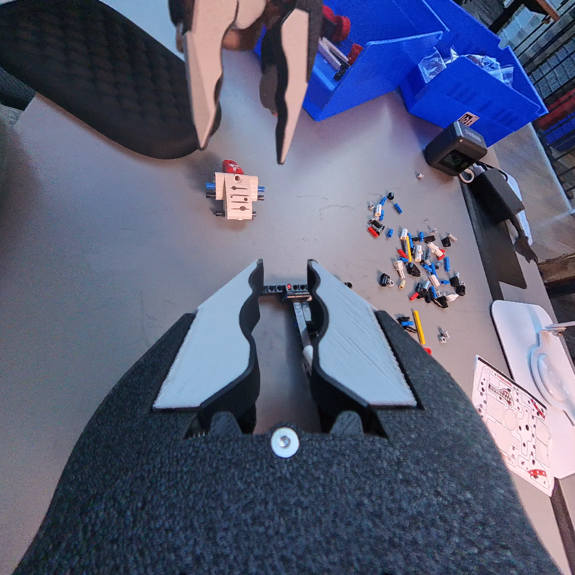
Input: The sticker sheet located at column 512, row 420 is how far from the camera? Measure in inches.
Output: 11.6 in.
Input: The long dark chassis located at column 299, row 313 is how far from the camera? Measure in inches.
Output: 8.7 in.
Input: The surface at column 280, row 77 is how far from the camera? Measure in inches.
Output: 7.9 in.
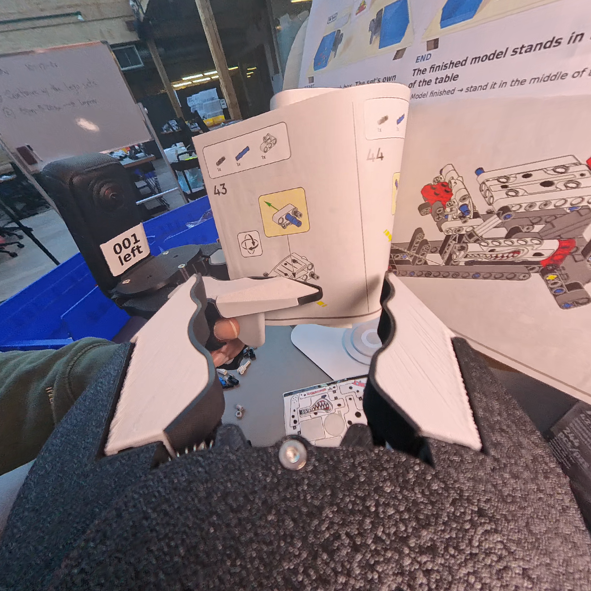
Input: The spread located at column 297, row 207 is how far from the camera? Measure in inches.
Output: 5.4 in.
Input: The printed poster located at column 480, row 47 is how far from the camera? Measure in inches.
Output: 5.5 in.
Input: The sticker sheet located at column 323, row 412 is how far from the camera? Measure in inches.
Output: 11.8 in.
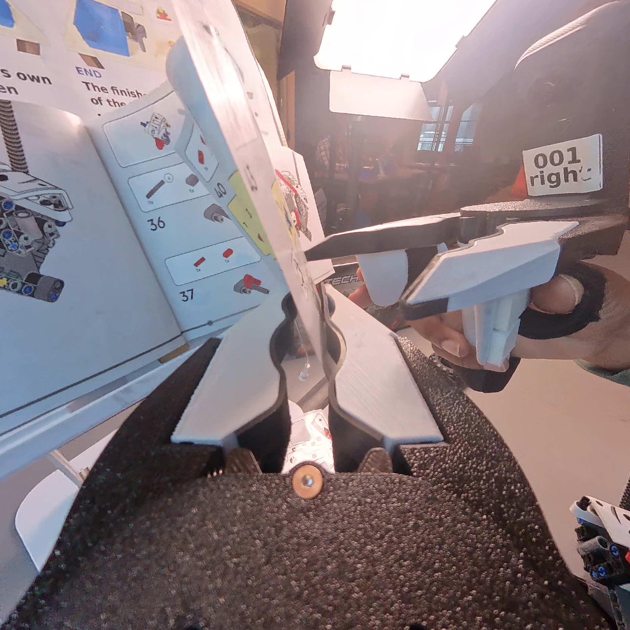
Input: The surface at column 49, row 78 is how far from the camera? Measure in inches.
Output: 5.1 in.
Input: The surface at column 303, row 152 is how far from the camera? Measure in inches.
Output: 16.7 in.
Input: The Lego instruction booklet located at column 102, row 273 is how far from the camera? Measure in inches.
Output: 5.2 in.
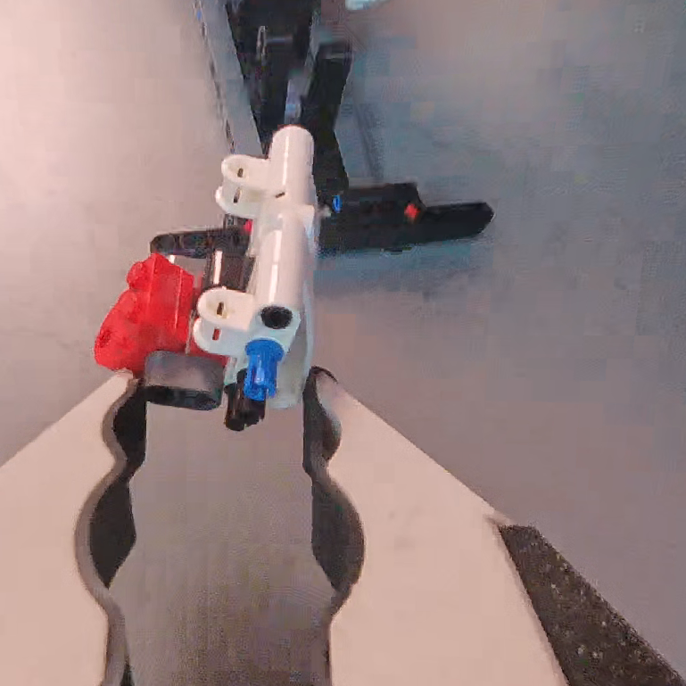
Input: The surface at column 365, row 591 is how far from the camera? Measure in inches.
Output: 3.3 in.
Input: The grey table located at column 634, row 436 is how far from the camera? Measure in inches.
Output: 8.6 in.
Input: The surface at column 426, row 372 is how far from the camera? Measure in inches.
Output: 8.4 in.
